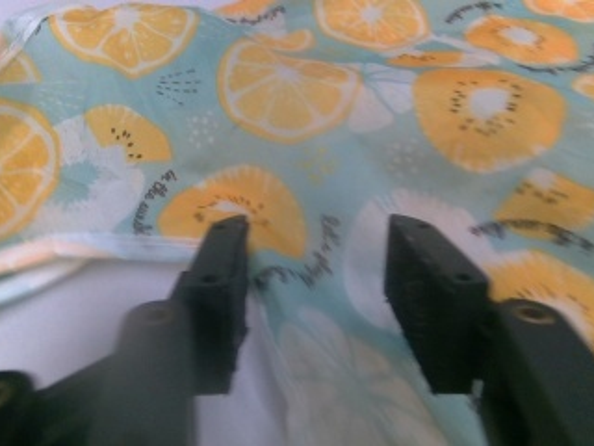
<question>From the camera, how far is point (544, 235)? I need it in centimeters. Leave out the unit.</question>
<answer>10.5</answer>
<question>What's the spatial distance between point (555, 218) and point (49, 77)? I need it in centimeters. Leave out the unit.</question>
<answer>15.8</answer>
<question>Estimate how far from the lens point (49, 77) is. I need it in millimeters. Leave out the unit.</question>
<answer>129</answer>
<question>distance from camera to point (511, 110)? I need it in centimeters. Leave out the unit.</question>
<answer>13.2</answer>
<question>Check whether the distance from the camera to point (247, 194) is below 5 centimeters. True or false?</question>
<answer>False.</answer>
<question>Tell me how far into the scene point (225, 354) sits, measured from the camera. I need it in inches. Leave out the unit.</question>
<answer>3.0</answer>
